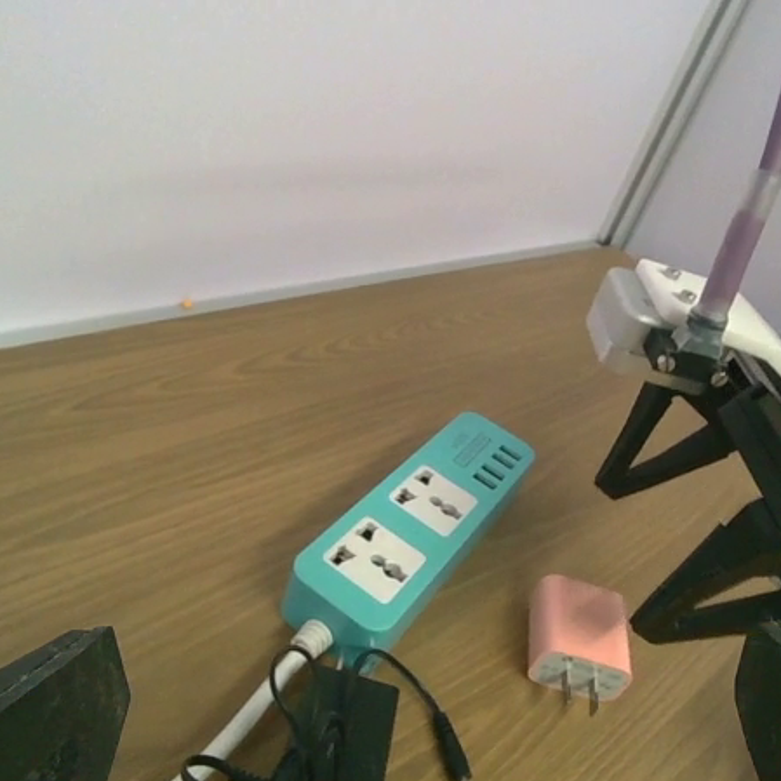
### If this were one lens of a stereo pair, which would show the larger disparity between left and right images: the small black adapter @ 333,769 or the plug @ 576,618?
The small black adapter.

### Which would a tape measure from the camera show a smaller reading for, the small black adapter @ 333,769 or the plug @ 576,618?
The small black adapter.

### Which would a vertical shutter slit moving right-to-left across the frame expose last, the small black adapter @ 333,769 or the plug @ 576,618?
The small black adapter.

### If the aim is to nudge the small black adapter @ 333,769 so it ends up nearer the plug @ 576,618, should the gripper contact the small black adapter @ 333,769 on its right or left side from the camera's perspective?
Left.

